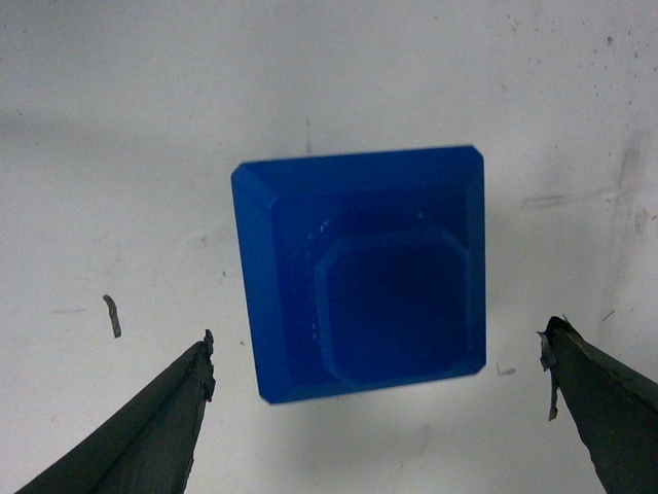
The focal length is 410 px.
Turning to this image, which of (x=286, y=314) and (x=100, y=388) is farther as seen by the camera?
(x=100, y=388)

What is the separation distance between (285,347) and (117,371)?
100mm

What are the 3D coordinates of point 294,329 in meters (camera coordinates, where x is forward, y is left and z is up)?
(0.074, 0.006, -0.014)

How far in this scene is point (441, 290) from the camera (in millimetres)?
76

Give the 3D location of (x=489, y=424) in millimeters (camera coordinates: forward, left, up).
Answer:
(168, -66, -71)

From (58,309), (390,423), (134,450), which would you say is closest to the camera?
(134,450)

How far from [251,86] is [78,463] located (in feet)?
0.375

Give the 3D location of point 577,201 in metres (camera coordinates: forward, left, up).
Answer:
(0.157, -0.096, 0.020)

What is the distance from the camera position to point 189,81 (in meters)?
0.133

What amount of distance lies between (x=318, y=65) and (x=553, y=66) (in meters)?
0.086

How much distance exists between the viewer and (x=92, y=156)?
0.132 m

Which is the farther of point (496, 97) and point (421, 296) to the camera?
point (496, 97)

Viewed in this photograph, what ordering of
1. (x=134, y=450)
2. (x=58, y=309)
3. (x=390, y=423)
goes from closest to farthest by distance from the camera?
(x=134, y=450) < (x=58, y=309) < (x=390, y=423)

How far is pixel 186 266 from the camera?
142 mm

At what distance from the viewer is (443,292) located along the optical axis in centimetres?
7.6

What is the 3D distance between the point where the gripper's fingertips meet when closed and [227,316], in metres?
0.064

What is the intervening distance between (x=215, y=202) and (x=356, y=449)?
0.110m

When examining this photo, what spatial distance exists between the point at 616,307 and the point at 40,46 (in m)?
0.228

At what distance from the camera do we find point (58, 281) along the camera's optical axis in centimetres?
13.7

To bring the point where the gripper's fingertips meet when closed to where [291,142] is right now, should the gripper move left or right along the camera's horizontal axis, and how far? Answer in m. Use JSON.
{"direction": "left", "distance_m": 0.021}

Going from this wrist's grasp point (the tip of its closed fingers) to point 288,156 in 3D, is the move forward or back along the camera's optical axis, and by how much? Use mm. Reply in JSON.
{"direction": "forward", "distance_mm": 41}

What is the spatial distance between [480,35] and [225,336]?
140mm

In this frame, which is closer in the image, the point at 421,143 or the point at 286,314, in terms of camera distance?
the point at 286,314

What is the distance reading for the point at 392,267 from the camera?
0.240 ft

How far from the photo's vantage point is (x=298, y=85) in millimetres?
137

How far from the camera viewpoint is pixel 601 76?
15.1cm

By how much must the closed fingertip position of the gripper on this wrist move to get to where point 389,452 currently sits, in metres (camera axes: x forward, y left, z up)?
(0.064, -0.016, -0.058)
